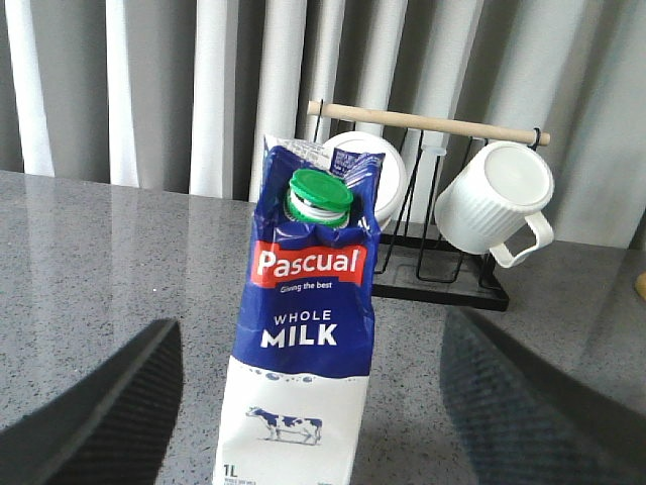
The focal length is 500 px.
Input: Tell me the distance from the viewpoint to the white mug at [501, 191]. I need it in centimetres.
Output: 44.1 centimetres.
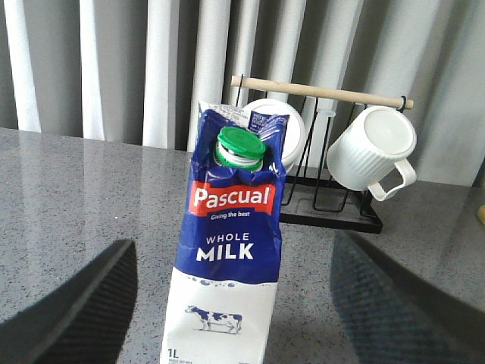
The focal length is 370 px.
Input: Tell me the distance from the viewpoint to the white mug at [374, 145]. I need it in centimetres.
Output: 43.8 centimetres.
